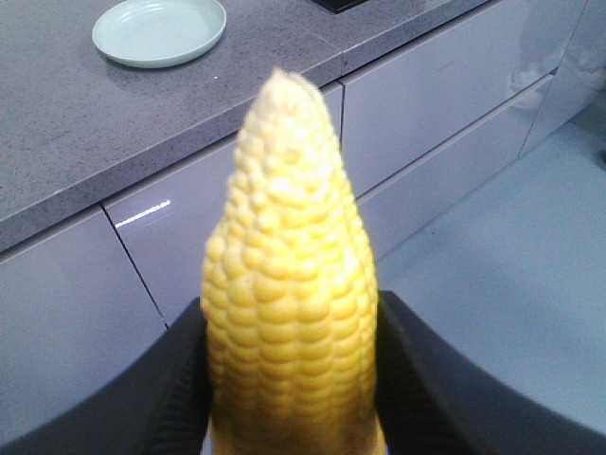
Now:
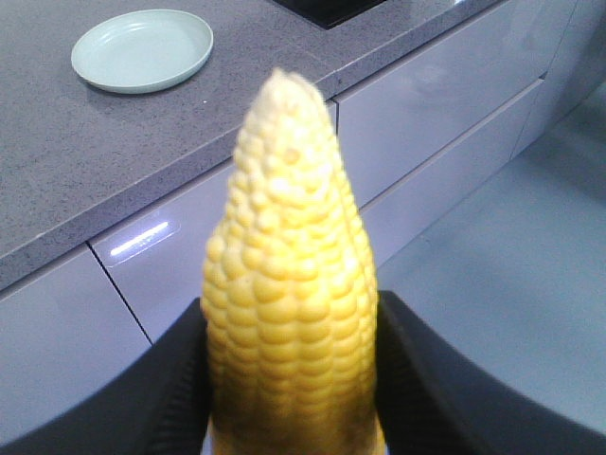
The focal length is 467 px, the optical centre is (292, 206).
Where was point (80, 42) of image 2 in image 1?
[101, 19]
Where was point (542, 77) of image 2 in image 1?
[552, 72]
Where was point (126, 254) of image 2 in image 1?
[137, 218]
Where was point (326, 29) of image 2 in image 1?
[335, 14]
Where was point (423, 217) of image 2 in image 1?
[429, 207]
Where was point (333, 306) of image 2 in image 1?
moved
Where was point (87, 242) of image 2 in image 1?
[100, 203]
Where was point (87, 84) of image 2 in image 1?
[106, 59]
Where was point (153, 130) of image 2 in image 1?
[166, 101]
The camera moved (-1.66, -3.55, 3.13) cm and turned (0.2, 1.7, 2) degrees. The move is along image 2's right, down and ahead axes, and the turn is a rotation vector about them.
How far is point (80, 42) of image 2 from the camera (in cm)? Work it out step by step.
In image 1: (101, 19)
Lens distortion: small
Without the rotation = (101, 19) rotated by (-0.2, -1.7, -2) degrees = (78, 26)
Disparity in y = 26 - 42 = -16 px
Pixels from centre = 26 - 206 = -180 px
Depth = (focal length * move down - pixels from centre * move ahead) / disparity = (467 * (-3.55) - (-180) * 3.13) / (-16) = (-1657.85 - (-563.4)) / (-16) = -1094.45 / (-16) = 68.4 cm
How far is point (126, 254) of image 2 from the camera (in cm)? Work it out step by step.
In image 1: (137, 218)
Lens distortion: small
Without the rotation = (137, 218) rotated by (-0.2, -1.7, -2) degrees = (122, 225)
Disparity in y = 225 - 254 = -29 px
Pixels from centre = 225 - 206 = 19 px
Depth = (focal length * move down - pixels from centre * move ahead) / disparity = (467 * (-3.55) - 19 * 3.13) / (-29) = (-1657.85 - 59.47) / (-29) = -1717.32 / (-29) = 59.2 cm
